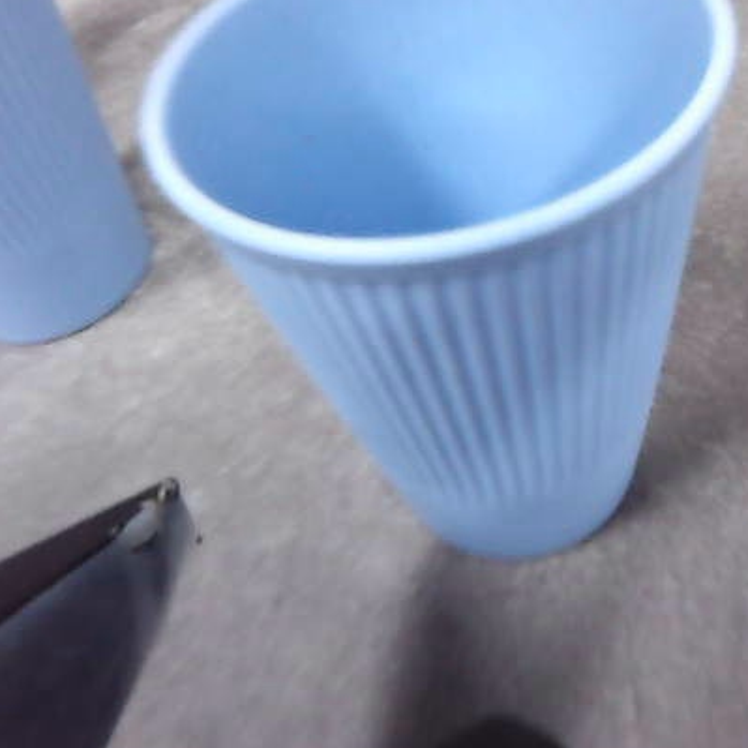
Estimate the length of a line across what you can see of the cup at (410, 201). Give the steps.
Real span ≈ 7.8 cm
Endpoints: (141, 136), (684, 268)
Span in the image = sqrt((684 - 141)^2 + (268 - 136)^2) = 559 px
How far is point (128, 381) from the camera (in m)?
0.231
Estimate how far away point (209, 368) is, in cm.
23.0
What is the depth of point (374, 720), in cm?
16.6
